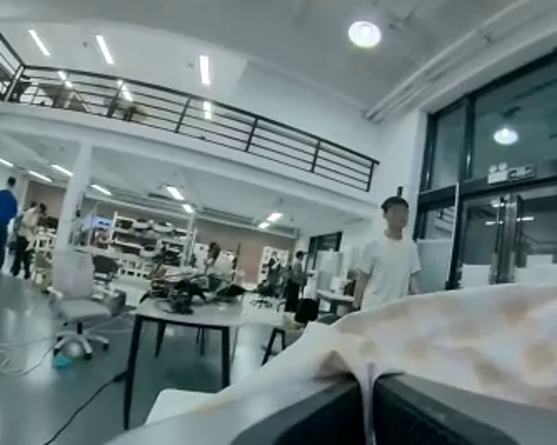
**Question:** Tell me how far into the scene the point at [337, 129] sits, measured from the camera.
**Answer:** About 4.57 m

**Question:** Find the distance between the point at [332, 95] and the camera.
**Answer:** About 4.56 m

**Question:** Quick one: depth of the point at [209, 49]?
**Answer:** About 4.19 m

